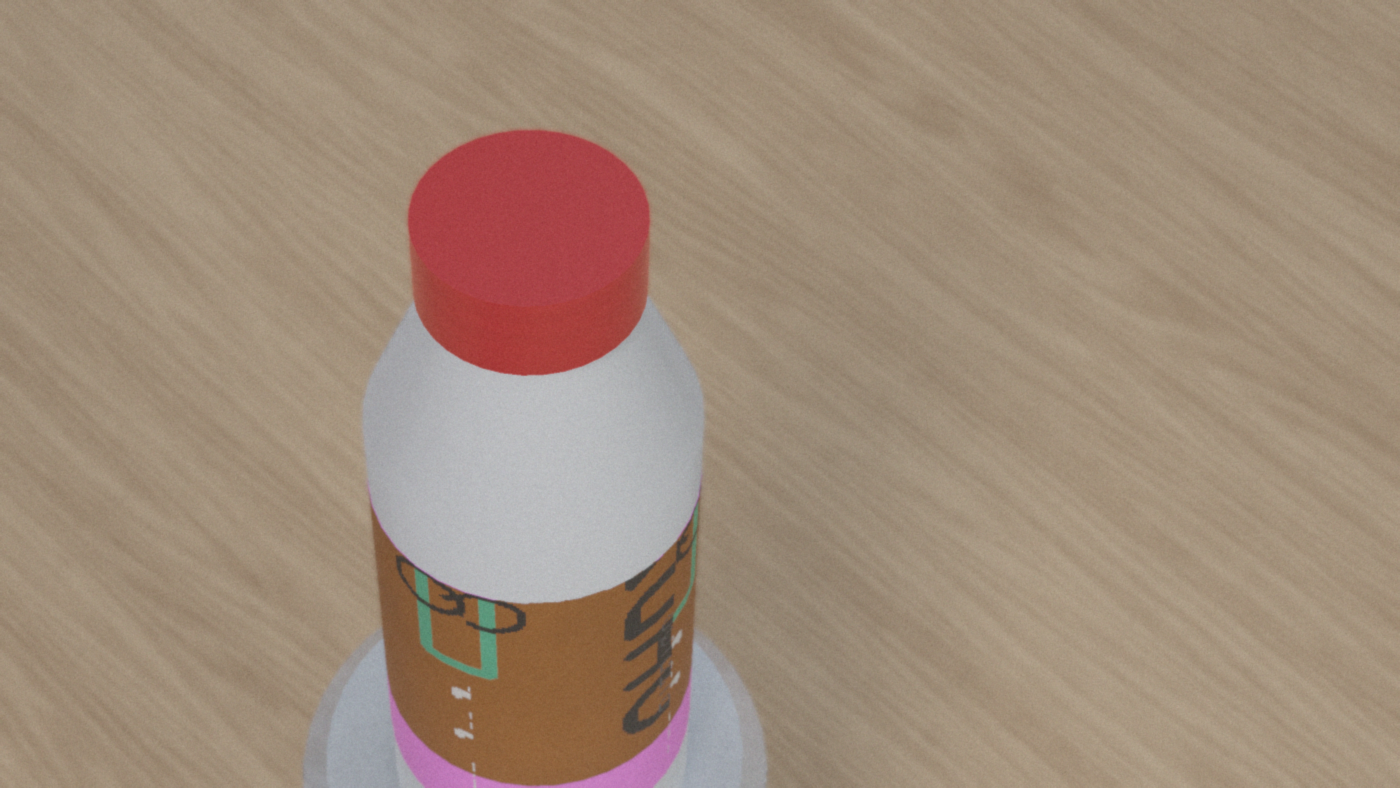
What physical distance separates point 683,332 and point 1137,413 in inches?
5.12

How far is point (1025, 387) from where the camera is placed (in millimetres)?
775

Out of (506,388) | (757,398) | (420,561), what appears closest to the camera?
(506,388)

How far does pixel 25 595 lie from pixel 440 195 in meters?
0.411

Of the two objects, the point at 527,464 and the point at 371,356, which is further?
the point at 371,356

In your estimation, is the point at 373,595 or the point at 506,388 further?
the point at 373,595

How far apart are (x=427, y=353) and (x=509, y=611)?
0.039 metres

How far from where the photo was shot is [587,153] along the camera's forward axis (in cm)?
34.7

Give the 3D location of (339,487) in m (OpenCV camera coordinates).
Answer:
(-0.098, 0.025, 0.745)

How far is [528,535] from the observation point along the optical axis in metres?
0.354

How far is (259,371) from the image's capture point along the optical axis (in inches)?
30.30

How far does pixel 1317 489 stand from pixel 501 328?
1.524ft

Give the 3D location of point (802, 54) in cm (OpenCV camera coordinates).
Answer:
(3.2, -10.6, 85.8)

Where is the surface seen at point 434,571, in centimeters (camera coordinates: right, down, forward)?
(-3.5, 2.4, 36.5)

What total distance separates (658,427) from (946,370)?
1.404ft

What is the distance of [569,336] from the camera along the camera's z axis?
0.336 m

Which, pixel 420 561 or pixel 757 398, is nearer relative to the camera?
pixel 420 561

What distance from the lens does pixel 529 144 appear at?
1.141 feet

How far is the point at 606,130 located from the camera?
834mm

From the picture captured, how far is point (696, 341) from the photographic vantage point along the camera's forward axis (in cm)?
78.2

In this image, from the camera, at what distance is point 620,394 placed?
349 millimetres

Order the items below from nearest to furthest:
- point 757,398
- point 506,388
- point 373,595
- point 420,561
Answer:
1. point 506,388
2. point 420,561
3. point 373,595
4. point 757,398

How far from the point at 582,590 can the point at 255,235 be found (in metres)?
0.459
